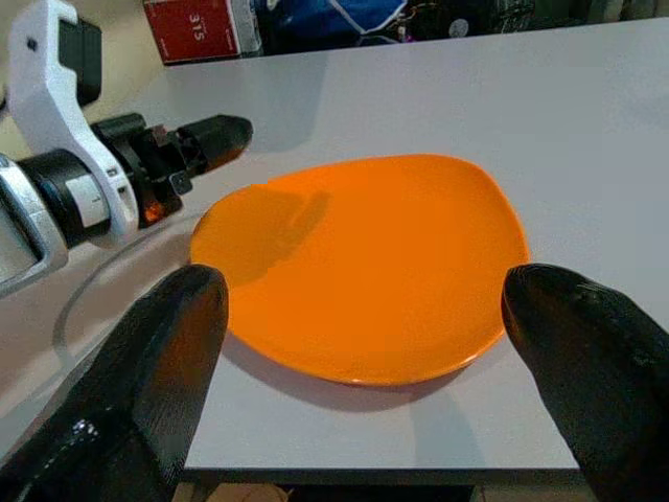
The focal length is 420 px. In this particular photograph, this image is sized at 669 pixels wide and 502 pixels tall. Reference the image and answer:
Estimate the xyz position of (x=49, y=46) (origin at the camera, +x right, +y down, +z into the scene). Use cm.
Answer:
(-14.1, -9.9, 20.7)

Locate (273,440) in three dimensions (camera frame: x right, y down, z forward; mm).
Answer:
(-29, 91, 197)

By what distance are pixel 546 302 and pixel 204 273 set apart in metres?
0.070

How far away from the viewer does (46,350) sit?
10.27 inches

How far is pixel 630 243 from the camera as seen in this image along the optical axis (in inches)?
10.30

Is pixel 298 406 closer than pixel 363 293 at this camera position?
Yes

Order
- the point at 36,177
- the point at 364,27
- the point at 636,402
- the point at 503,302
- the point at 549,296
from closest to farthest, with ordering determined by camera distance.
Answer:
the point at 636,402 → the point at 549,296 → the point at 503,302 → the point at 36,177 → the point at 364,27

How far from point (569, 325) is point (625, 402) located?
0.015 metres

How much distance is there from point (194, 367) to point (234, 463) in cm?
13.8

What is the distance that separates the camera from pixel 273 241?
0.305m

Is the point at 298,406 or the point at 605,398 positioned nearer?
the point at 605,398

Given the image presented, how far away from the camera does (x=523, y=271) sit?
0.304ft

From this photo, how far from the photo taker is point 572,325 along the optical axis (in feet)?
0.245

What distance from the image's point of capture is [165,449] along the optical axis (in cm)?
6.6

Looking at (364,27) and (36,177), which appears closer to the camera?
(36,177)

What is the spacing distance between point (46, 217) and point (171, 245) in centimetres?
14.8

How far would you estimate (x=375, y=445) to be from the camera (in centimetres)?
19.0

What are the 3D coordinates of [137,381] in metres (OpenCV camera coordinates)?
(-0.029, 0.019, 0.061)

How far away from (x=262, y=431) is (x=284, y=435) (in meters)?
0.011

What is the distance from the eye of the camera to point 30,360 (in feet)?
0.842

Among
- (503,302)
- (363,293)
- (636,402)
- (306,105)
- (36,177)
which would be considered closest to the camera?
(636,402)

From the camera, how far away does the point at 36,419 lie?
22.8cm

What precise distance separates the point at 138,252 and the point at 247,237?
0.310 ft
